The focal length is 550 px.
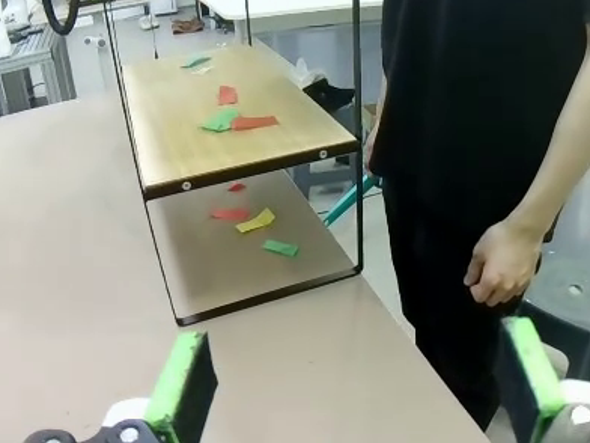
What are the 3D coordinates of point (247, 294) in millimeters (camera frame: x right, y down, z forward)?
(-51, 78, 576)

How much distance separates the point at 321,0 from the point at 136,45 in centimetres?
323.2

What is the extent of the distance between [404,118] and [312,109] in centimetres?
23.3

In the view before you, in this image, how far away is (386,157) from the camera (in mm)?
819

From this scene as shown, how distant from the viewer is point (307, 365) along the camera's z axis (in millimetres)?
487

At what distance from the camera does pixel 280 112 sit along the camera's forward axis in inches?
22.30

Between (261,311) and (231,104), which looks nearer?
(261,311)

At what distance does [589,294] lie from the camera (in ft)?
3.67

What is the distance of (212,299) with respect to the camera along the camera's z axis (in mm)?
574

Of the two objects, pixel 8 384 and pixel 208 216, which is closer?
pixel 8 384

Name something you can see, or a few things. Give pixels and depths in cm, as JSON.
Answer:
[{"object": "black stool", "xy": [575, 305], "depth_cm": 109.3}]

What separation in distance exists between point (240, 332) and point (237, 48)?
1.478 feet

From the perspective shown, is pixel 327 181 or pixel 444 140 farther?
pixel 327 181

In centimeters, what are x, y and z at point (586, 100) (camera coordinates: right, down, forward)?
(32.2, -13.1, 52.8)

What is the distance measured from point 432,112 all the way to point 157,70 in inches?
15.28

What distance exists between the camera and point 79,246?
2.195 feet

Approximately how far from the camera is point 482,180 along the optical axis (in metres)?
0.68

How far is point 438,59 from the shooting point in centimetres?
63.8
